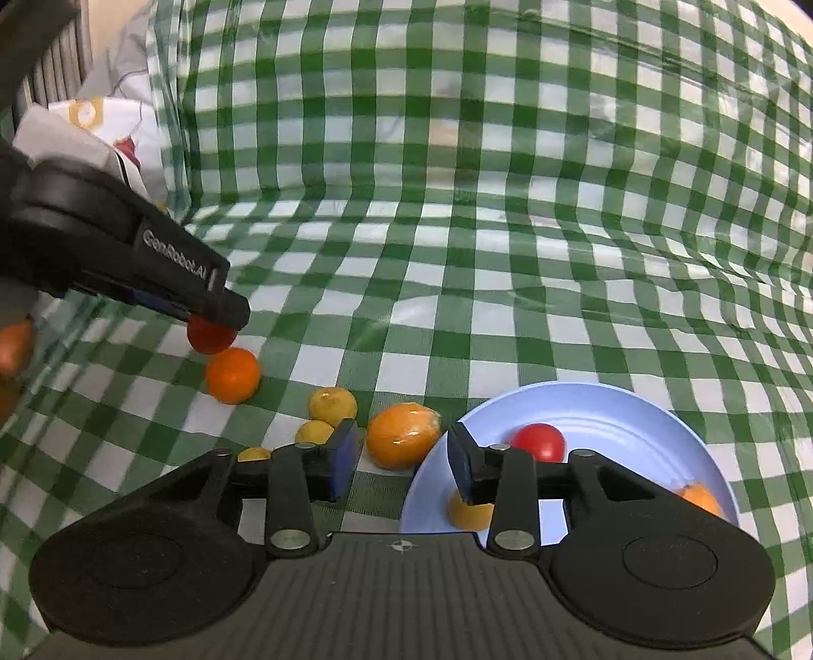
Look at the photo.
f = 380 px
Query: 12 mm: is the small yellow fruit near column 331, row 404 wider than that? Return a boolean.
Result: True
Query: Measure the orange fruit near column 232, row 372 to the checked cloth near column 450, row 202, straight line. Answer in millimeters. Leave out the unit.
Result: 311
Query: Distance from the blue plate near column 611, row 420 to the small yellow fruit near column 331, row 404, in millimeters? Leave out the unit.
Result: 170
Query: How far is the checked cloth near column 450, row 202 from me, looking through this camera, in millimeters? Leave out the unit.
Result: 417
